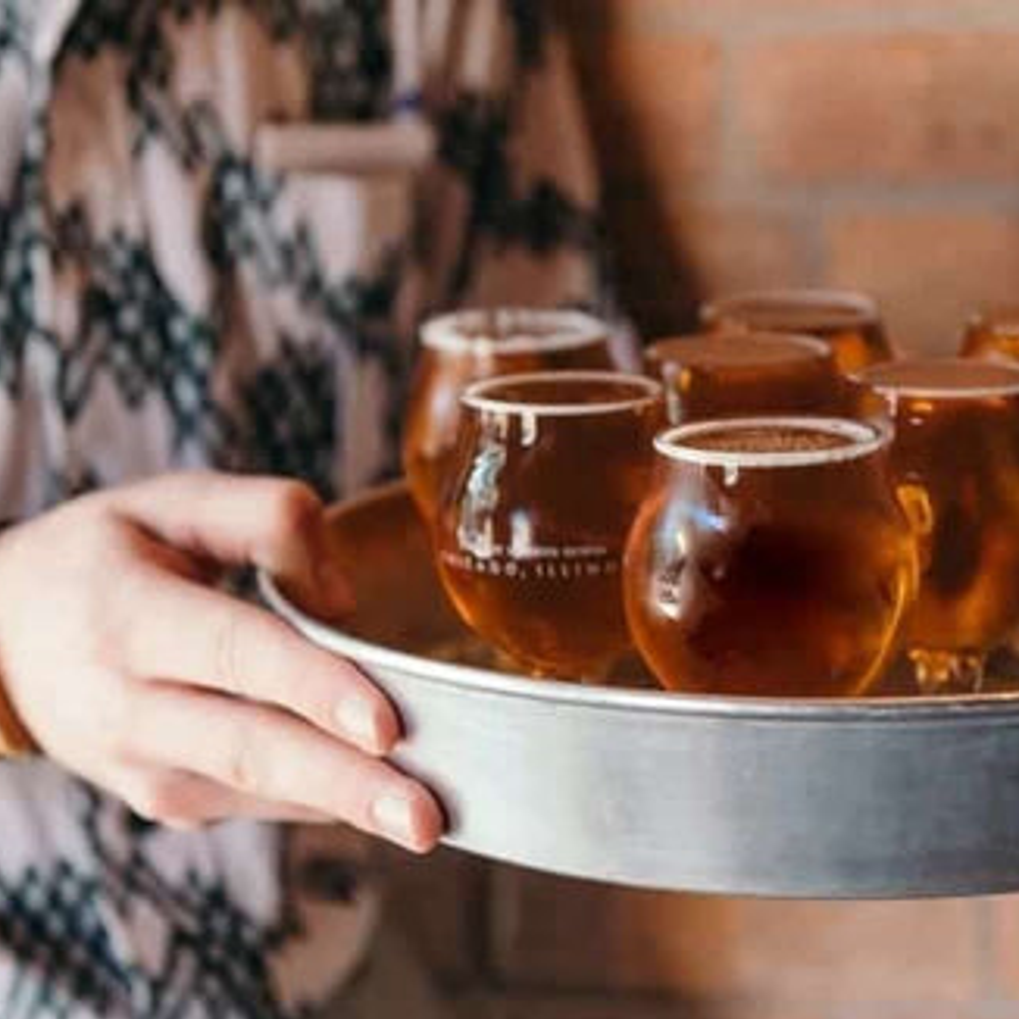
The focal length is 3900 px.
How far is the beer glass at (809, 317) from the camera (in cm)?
124.1
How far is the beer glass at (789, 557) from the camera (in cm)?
104.7
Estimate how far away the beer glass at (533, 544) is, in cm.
110.2
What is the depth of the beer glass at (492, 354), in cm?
121.1
